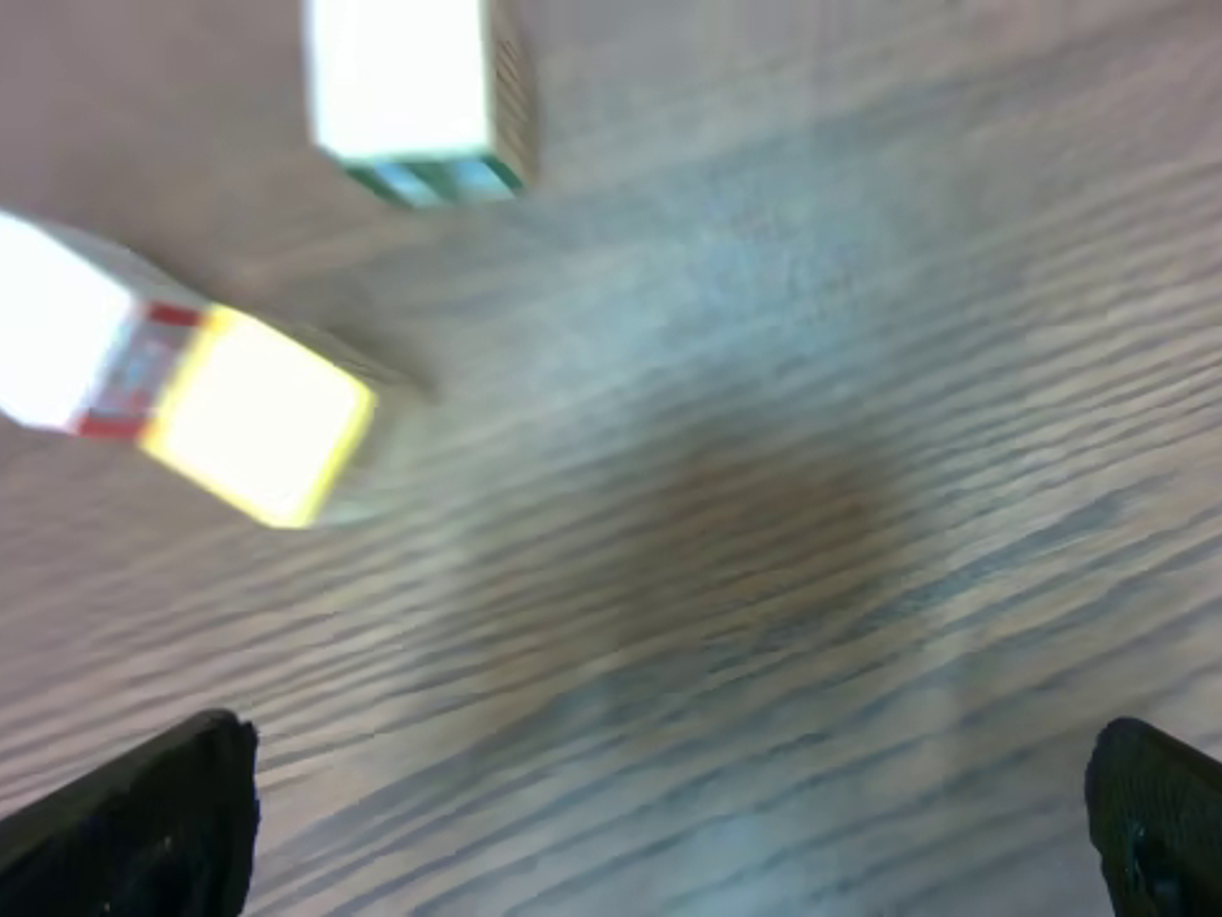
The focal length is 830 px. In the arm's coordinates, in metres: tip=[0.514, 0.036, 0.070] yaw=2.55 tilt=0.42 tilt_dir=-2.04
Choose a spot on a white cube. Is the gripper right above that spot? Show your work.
White cube: pixel (47, 314)
Spot straight below the gripper: (713, 623)
Offset right in the image: about -0.119 m
Offset up in the image: about 0.059 m
Image right, in the arm's axes = (cos(yaw), sin(yaw)) = (cos(2.55), sin(2.55)) = (-0.830, 0.558)
Image up, in the arm's axes = (-sin(yaw), cos(yaw)) = (-0.558, -0.830)
Move = offset right * image right + offset up * image up = -0.119 * (-0.830, 0.558) + 0.059 * (-0.558, -0.830) = (0.066, -0.115) m
Goal = tip + move = (0.514, 0.036) + (0.066, -0.115) = (0.580, -0.079) m
Distance to move = sqrt(0.066^2 + (-0.115)^2) = 0.133 m
Lined up (within 0.02 m)? 0.133 >= 0.02, so no
